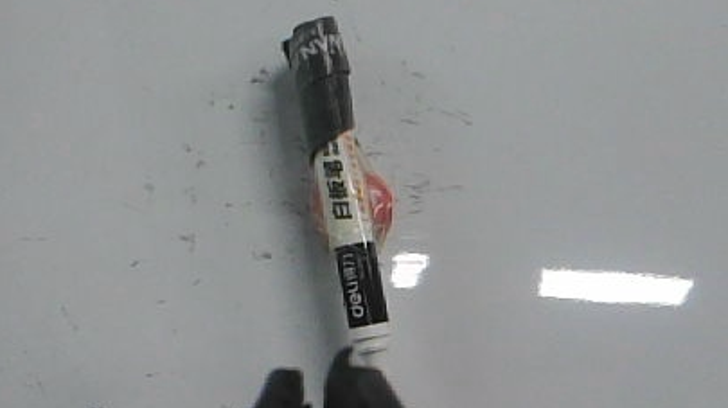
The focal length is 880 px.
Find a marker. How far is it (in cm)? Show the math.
Position in the image: (351, 195)
Opposite edges: (305, 22), (388, 336)
Apparent size = sqrt((388 - 305)**2 + (336 - 22)**2) = 325 px
Physical size ~ 11.2 cm
Depth = focal length * physical size / apparent size = 880 * 11.2 / 325 = 30.3 cm
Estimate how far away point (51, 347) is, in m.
0.319
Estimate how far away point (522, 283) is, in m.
0.324
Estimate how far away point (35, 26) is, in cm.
33.1
